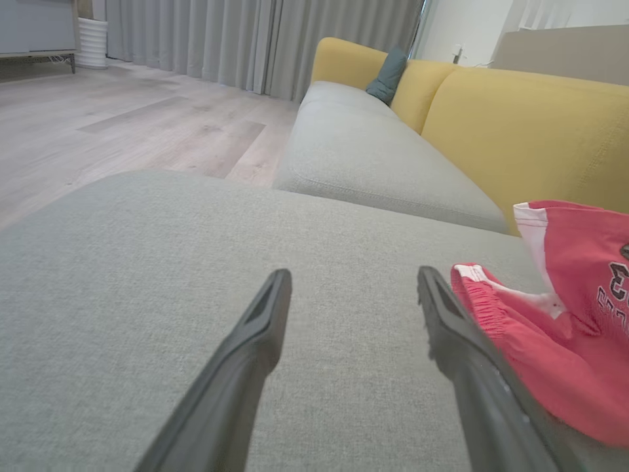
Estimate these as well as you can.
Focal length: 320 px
> Looking at this photo, would you say the surface at (73,412) is nearer to the camera than the surface at (156,256)? Return a boolean.
True
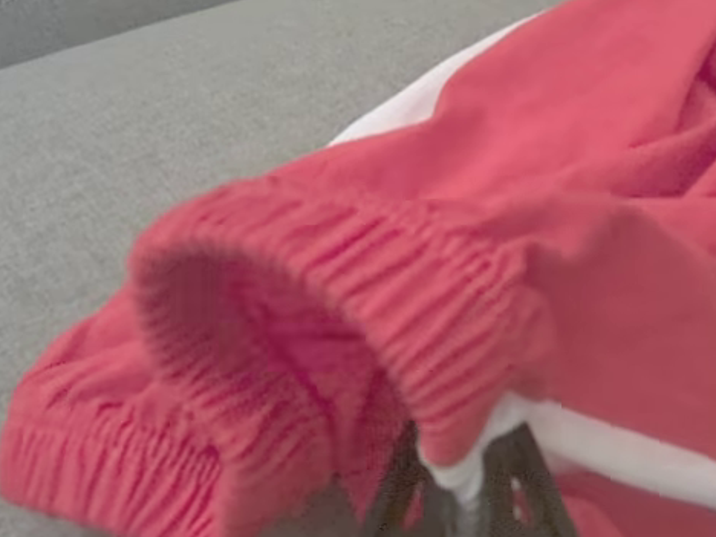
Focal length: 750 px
> Looking at this photo, would you say the surface at (164,308) is nearer to the camera than the surface at (542,57)? Return a boolean.
True
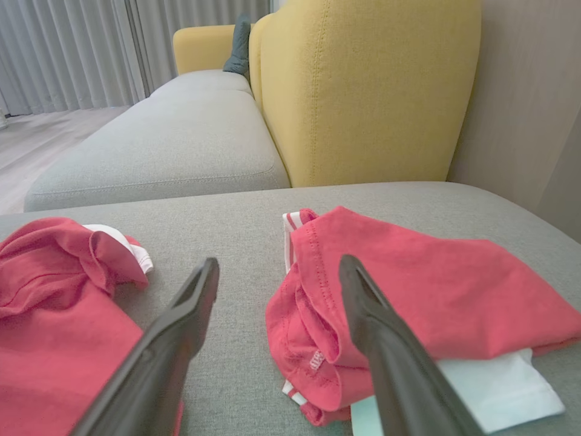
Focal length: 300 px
> Looking at this photo, would you say the surface at (526,212) is nearer to the camera than the surface at (349,353)? Return a boolean.
False
